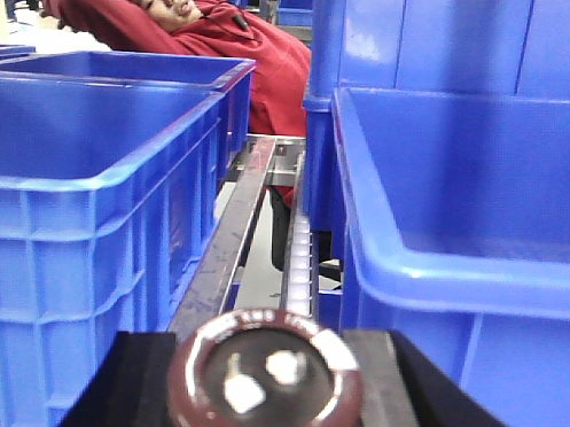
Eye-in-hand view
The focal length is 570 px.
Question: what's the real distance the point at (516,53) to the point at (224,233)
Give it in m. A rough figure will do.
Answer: 0.38 meters.

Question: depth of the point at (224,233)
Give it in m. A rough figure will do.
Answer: 0.64 meters.

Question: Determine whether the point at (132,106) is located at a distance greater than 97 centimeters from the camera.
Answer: Nope.

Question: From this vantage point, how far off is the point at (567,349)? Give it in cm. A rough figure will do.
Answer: 23 centimeters.

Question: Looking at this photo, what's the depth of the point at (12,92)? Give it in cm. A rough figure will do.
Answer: 67 centimeters.

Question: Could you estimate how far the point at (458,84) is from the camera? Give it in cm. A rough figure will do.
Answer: 65 centimeters.

